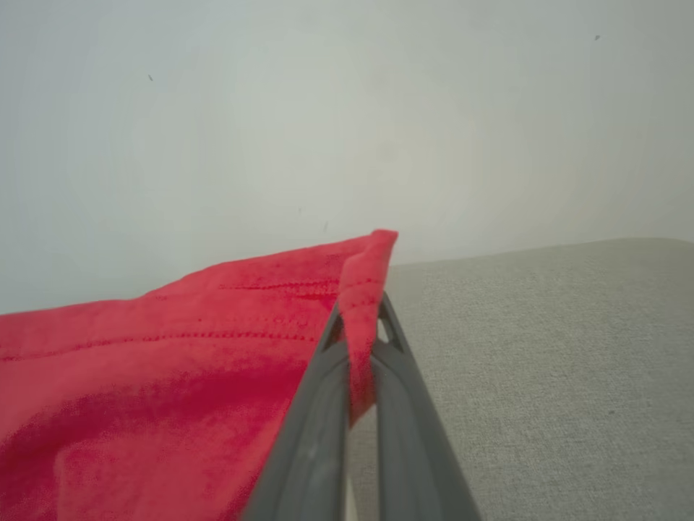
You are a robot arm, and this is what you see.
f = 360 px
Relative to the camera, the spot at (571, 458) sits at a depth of 17.7 cm.
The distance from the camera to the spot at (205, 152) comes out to 51.2 cm.
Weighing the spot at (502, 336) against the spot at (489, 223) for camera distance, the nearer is the spot at (502, 336).
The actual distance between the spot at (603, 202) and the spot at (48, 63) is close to 78.3 cm.
